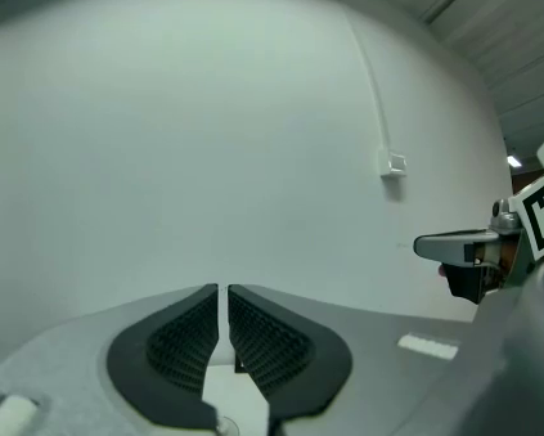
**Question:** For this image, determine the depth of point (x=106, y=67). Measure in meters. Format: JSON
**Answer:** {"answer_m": 0.352}

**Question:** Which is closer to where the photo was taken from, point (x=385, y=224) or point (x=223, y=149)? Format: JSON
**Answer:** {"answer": "point (x=223, y=149)"}

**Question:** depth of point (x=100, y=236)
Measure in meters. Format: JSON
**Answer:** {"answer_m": 0.374}

